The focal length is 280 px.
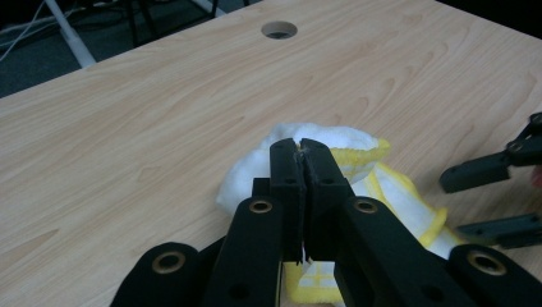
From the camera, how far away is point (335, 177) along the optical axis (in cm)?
8.1

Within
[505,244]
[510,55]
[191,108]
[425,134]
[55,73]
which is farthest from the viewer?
[55,73]

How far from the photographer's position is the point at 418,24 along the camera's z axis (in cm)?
39.1

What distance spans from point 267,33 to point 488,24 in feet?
1.033

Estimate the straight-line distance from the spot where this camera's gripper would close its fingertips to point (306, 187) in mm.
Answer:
29

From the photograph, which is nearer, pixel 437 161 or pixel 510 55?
pixel 437 161

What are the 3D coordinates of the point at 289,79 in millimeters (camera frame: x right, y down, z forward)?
(21, -83, 313)

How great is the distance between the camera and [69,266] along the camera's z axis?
188 millimetres

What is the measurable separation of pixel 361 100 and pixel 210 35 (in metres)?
0.221

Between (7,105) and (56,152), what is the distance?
103 mm

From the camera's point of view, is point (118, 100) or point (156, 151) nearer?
point (156, 151)

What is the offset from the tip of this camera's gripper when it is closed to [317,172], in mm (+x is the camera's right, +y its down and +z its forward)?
(5, -2, -29)

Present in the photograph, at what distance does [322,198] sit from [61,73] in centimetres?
163.8

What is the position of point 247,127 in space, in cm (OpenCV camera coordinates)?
(-2.3, -2.6, 26.9)

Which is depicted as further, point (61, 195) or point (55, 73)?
point (55, 73)

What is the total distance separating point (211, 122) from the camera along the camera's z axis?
273 millimetres

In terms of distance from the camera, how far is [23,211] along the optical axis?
0.703 ft

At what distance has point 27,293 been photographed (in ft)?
0.586

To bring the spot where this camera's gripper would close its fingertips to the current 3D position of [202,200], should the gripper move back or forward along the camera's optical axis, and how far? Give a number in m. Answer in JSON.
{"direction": "forward", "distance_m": 0.107}

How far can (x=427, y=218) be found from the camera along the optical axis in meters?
0.190

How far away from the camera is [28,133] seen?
26.4 centimetres

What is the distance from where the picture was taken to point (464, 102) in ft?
0.952

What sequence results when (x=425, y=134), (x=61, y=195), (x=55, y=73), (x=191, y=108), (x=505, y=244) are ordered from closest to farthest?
(x=505, y=244) → (x=61, y=195) → (x=425, y=134) → (x=191, y=108) → (x=55, y=73)

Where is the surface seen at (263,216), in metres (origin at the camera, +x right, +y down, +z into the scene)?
(-0.002, 0.015, 0.068)

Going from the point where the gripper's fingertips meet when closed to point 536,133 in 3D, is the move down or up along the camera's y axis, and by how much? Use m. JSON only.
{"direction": "up", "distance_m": 0.020}

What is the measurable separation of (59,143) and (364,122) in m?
0.291

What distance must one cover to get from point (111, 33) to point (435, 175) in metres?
1.795
